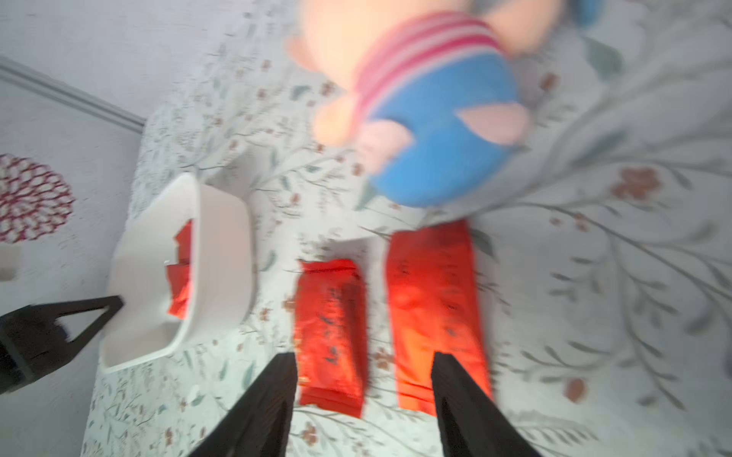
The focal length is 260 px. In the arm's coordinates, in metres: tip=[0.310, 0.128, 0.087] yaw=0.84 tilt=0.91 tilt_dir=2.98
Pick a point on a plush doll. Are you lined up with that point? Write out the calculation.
Plush doll: at (431, 115)
Going straight down, the gripper lands at: (430, 345)
Gap right in the picture ≈ 0.028 m
Gap up in the picture ≈ 0.098 m
Picture right, in the arm's axes = (cos(yaw), sin(yaw)) = (cos(0.84), sin(0.84)) = (0.667, 0.745)
Picture up, in the arm's axes = (-sin(yaw), cos(yaw)) = (-0.745, 0.667)
Move = gap right × picture right + gap up × picture up = 0.028 × (0.667, 0.745) + 0.098 × (-0.745, 0.667) = (-0.054, 0.086) m
Goal = tip + move = (0.310, 0.128) + (-0.054, 0.086) = (0.256, 0.214) m
Length of the move = √((-0.054)² + 0.086²) = 0.102 m
Lined up (within 0.02 m)? 0.102 ≥ 0.02, so no
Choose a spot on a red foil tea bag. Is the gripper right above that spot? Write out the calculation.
Red foil tea bag: at (431, 275)
Going straight down, the gripper lands at: (430, 345)
Gap right in the picture ≈ 0.004 m
Gap up in the picture ≈ 0.037 m
Picture right, in the arm's axes = (cos(yaw), sin(yaw)) = (cos(0.84), sin(0.84)) = (0.667, 0.745)
Picture up, in the arm's axes = (-sin(yaw), cos(yaw)) = (-0.745, 0.667)
Move = gap right × picture right + gap up × picture up = 0.004 × (0.667, 0.745) + 0.037 × (-0.745, 0.667) = (-0.025, 0.028) m
Goal = tip + move = (0.310, 0.128) + (-0.025, 0.028) = (0.285, 0.156) m
Length of the move = √((-0.025)² + 0.028²) = 0.038 m
Lined up (within 0.02 m)? 0.038 ≥ 0.02, so no
